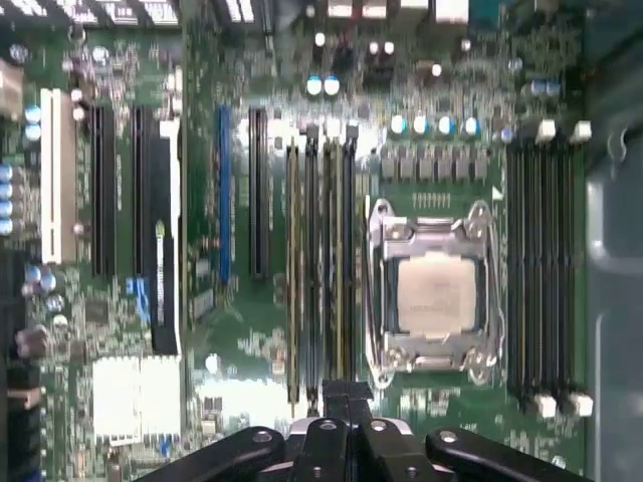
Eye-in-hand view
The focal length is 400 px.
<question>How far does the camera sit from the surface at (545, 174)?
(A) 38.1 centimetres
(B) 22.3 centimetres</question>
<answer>B</answer>
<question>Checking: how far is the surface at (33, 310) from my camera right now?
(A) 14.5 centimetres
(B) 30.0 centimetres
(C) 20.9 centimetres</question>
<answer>C</answer>
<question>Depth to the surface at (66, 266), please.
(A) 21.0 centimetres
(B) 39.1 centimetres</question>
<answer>A</answer>
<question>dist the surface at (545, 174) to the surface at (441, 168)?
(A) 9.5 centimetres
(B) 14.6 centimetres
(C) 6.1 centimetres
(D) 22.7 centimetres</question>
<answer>C</answer>
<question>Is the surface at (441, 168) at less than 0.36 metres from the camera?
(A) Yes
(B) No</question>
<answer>A</answer>
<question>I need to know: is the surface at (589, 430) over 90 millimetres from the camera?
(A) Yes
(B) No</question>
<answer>A</answer>
